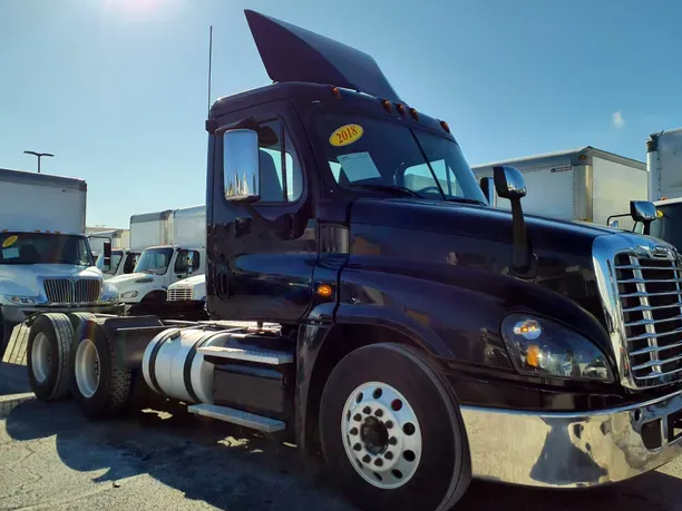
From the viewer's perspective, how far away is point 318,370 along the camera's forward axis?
3.99 meters

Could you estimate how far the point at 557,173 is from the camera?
446 inches

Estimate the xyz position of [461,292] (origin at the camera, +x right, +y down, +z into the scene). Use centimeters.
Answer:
(64, 20, 332)

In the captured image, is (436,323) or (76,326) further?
(76,326)

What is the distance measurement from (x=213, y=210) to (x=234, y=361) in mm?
1221

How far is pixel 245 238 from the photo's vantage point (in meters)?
4.68

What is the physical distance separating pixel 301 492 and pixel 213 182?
248 cm

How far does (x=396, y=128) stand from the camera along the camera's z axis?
4.67m

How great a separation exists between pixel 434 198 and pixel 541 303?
4.64 feet

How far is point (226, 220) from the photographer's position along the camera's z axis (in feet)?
15.9

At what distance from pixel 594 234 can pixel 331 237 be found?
63.3 inches

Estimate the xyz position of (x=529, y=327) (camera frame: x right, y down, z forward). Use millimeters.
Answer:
(938, 360, 3097)

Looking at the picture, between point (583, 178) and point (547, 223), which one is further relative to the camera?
point (583, 178)

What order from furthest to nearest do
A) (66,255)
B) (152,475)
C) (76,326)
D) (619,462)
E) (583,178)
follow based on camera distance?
(66,255) → (583,178) → (76,326) → (152,475) → (619,462)

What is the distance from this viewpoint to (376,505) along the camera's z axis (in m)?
3.54

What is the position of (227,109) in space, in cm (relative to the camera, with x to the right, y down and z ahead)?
(-90, -116, 493)

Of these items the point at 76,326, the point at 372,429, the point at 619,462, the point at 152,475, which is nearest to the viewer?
the point at 619,462

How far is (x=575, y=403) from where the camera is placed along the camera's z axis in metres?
3.01

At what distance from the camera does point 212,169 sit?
16.5 feet

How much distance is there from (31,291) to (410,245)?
10438 mm

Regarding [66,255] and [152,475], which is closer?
[152,475]

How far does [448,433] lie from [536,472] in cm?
48

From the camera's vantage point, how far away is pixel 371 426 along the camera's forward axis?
3595mm
